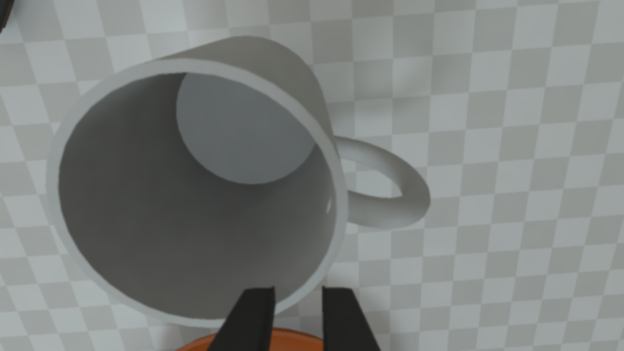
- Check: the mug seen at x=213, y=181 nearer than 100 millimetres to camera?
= no
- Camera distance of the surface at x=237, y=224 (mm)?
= 167
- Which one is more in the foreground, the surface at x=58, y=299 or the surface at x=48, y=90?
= surface at x=48, y=90
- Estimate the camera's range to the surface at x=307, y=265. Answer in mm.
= 117
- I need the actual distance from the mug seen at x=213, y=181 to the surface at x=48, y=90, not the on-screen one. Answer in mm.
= 91
